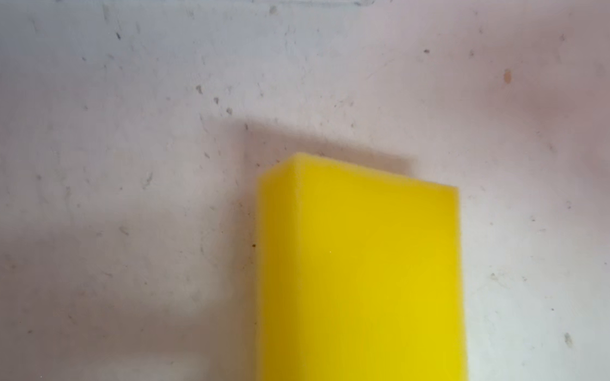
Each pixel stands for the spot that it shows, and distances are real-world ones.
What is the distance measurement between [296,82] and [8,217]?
0.10 m

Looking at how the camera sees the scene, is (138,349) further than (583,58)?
No

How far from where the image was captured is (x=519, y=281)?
0.18m

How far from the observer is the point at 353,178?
0.356 feet

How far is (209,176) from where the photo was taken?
0.407 ft

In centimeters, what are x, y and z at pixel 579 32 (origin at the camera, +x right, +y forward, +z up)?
(17.4, 23.7, 9.2)

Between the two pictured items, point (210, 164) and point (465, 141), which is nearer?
point (210, 164)

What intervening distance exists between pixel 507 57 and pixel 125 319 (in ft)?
0.70

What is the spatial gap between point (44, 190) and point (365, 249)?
0.301 ft

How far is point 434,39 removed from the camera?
0.593 ft

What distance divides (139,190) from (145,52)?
4.2 centimetres

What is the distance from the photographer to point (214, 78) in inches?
5.18

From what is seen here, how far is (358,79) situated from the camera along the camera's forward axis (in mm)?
158

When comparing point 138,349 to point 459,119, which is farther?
point 459,119

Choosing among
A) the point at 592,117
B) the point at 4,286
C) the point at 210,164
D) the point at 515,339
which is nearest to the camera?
the point at 4,286

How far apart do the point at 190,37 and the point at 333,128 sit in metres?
0.06

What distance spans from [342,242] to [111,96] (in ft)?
0.27

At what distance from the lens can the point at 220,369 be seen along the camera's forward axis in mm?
113

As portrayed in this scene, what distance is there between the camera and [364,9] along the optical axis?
0.544 feet

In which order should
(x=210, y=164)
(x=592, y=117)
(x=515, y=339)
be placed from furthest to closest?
(x=592, y=117) → (x=515, y=339) → (x=210, y=164)

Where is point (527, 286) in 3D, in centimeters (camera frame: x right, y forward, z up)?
(11.4, 17.9, -4.6)

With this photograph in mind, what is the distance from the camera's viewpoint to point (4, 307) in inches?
3.77

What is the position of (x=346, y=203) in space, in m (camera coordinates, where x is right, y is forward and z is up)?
(0.012, 0.106, -0.004)
